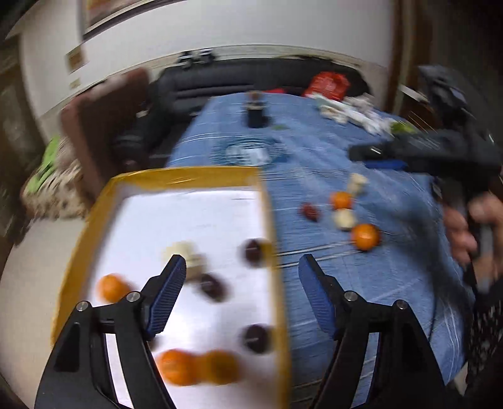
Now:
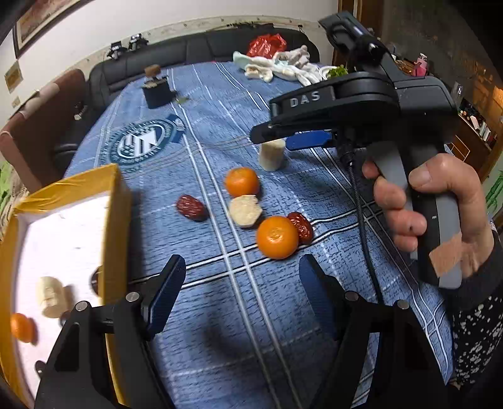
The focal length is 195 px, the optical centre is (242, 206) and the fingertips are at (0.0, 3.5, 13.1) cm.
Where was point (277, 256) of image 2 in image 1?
[366, 249]
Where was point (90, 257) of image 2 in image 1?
[226, 235]
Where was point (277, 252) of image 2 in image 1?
[367, 246]
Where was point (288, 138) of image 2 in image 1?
[367, 176]
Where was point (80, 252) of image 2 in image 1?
[210, 229]
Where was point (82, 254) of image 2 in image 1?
[214, 231]
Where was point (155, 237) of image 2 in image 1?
[282, 227]
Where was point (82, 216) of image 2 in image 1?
[211, 202]
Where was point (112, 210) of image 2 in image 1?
[264, 201]
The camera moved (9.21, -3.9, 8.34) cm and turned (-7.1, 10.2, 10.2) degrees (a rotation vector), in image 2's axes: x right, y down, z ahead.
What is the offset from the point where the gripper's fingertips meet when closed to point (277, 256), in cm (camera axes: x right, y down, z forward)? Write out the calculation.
In image 1: (366, 249)
Lens distortion: noticeable, but triangulation still works here
Corrected for the turn = (366, 249) rotated by (7.1, -10.2, -10.2) degrees = (324, 204)
Shift in y = 204 − 256 = -52 px
Pixels from centre = 204 − 206 = -2 px
Depth = (focal length × move down − pixels from centre × move ahead) / shift = (195 × (-3.9) − (-2) × 8.34) / (-52) = (-760.5 − (-16.68)) / (-52) = -743.82 / (-52) = 14.3 cm
Right of the camera ≈ 2.7 cm
Down from the camera ≈ 3.8 cm
From the fingertips = (right, down, depth) − fingertips = (2.7, 3.8, 14.3) − (0.0, 3.5, 13.1) = (2.7, 0.3, 1.2) cm
Between the fingers? maybe
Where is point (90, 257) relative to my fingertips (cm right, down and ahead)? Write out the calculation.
In image 1: (226, 235)
Lens distortion: too large to triangulate
Depth ≈ 14.7 cm
Right of the camera ≈ -15.3 cm
Down from the camera ≈ 5.2 cm
From the fingertips = (right, down, depth) − fingertips = (-15.3, 5.2, 14.7) − (0.0, 3.5, 13.1) = (-15.3, 1.7, 1.6) cm
Between the fingers? no
